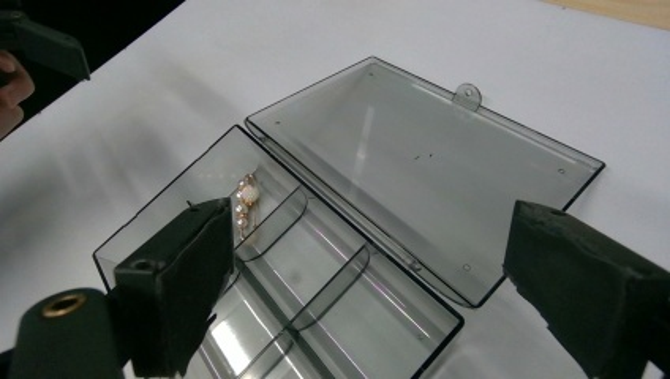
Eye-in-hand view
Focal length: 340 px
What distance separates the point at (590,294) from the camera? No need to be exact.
7 centimetres.
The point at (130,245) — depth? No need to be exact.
22 centimetres.
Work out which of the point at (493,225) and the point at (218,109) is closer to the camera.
The point at (493,225).
